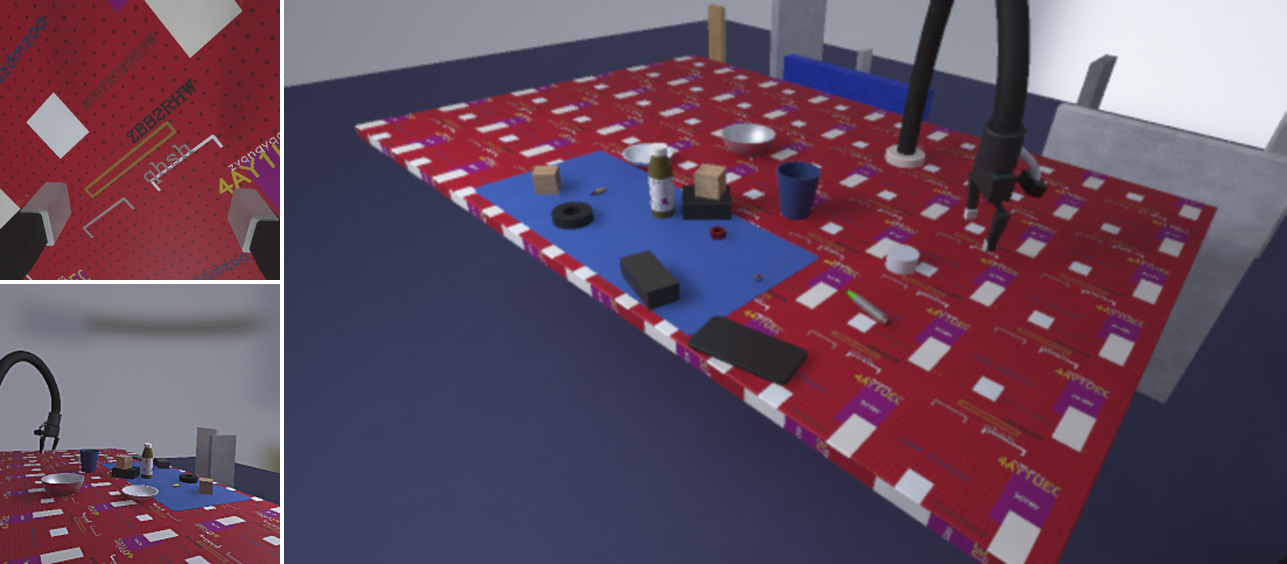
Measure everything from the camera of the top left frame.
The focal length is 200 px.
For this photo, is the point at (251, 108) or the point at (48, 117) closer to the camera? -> It's the point at (251, 108).
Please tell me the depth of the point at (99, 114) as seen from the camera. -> Estimated at 12.7cm.
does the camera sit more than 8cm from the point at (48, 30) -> Yes.
